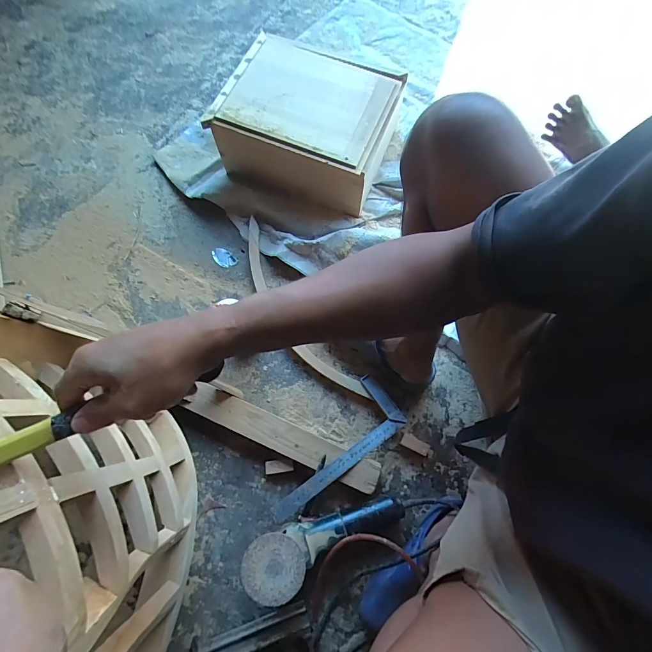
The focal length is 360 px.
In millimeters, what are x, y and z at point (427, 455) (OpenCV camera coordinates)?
(200, 254, 696)

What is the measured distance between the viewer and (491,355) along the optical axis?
48.6cm

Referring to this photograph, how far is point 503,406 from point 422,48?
1.03m

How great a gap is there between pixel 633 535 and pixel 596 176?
228 millimetres

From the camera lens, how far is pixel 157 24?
1065 millimetres

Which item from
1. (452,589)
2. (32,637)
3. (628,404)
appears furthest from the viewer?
(452,589)

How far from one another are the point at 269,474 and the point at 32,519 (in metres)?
0.44

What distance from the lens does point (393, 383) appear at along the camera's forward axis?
72.9 centimetres

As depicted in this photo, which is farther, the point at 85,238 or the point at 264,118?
the point at 85,238

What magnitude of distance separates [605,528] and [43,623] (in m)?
0.35

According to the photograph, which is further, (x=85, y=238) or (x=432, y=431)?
(x=85, y=238)

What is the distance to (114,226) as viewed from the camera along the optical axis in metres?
0.84

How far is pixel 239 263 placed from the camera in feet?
2.68

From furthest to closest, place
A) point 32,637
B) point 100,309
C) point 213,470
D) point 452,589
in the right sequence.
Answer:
point 100,309, point 213,470, point 452,589, point 32,637

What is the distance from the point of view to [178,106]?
961 mm

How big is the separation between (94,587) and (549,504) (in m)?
0.41

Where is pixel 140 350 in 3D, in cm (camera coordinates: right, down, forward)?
(-13.2, 1.8, 25.4)

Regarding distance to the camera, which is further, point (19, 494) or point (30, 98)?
point (30, 98)

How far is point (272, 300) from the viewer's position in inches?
10.74

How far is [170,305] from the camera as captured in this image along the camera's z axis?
785mm

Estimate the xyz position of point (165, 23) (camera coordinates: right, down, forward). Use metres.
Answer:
(-0.483, -0.913, 1.072)

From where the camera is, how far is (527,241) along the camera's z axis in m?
0.25

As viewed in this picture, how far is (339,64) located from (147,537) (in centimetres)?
94.4
